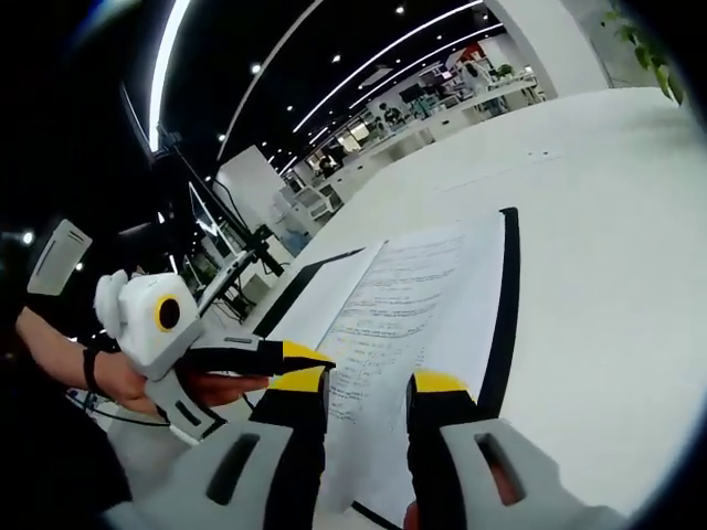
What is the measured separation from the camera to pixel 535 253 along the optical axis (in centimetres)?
16.8

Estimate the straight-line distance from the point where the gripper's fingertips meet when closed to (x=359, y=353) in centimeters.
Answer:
8.5

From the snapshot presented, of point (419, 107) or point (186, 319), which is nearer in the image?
point (186, 319)

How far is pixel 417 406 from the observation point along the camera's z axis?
8.3 centimetres

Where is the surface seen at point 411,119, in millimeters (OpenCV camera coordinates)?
(1154, -3567, 4611)

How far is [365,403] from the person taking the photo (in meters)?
0.16

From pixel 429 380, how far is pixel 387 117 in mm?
5924

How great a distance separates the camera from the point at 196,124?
94.10 inches

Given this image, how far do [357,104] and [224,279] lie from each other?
605.8 cm

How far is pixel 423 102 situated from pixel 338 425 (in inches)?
234.40

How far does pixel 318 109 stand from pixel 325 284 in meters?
5.78

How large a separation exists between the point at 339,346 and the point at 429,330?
0.332ft

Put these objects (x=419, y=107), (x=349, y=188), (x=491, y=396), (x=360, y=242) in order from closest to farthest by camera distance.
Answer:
1. (x=491, y=396)
2. (x=360, y=242)
3. (x=349, y=188)
4. (x=419, y=107)

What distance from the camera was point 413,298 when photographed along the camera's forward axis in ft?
0.73

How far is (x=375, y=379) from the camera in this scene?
173mm

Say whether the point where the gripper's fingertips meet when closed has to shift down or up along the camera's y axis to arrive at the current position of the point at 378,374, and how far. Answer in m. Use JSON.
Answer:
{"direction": "down", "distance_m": 0.022}

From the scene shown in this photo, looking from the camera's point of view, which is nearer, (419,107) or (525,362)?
(525,362)

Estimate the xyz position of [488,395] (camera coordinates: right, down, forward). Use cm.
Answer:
(7.7, 7.7, 11.3)

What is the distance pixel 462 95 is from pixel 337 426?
4.72m

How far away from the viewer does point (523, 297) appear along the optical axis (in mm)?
149

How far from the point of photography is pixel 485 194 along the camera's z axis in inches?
11.71

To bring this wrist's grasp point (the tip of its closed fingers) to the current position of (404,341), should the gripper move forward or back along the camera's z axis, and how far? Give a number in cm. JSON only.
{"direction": "forward", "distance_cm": 6.1}

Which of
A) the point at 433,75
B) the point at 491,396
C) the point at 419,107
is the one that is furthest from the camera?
the point at 419,107

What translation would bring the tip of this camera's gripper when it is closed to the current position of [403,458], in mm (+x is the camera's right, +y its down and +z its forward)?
(20, 49, -22)

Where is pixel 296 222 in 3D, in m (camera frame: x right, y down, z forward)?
(-1.164, -0.852, 3.957)

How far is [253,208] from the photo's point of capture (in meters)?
4.01

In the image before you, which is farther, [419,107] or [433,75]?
[419,107]
